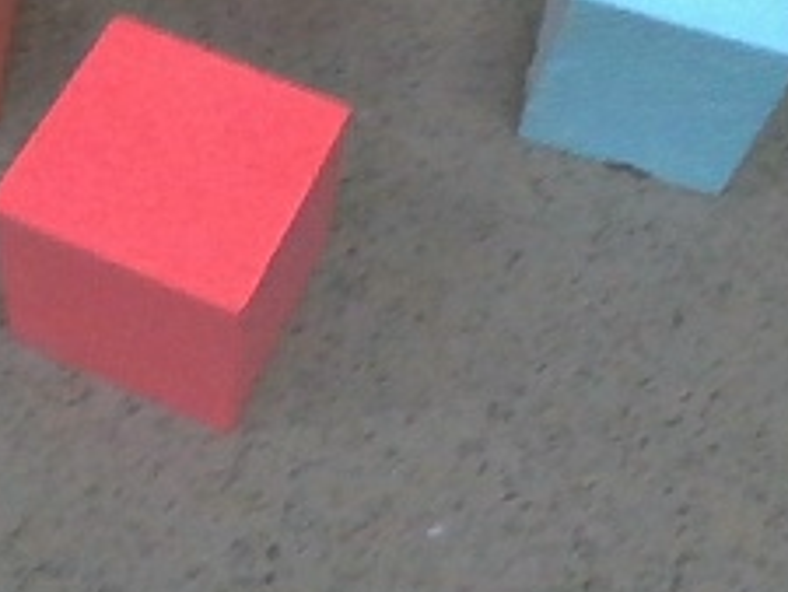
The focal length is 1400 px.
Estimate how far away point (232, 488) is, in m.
0.324
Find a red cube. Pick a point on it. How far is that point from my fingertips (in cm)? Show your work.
Where the fingertips would meet: at (447, 579), depth: about 10.2 cm
Red cube: at (162, 201), depth: about 29.2 cm
Ahead = object depth - fingertip depth = 29.2 - 10.2 = 19.0 cm
Right of the fingertips: about -4.0 cm
Down from the fingertips: about -4.4 cm
Straight-line distance = sqrt(ahead^2 + right^2 + down^2) = sqrt(19.0^2 + (-4.0)^2 + (-4.4)^2) = 19.9 cm
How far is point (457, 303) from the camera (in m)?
0.358
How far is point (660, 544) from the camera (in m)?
0.330
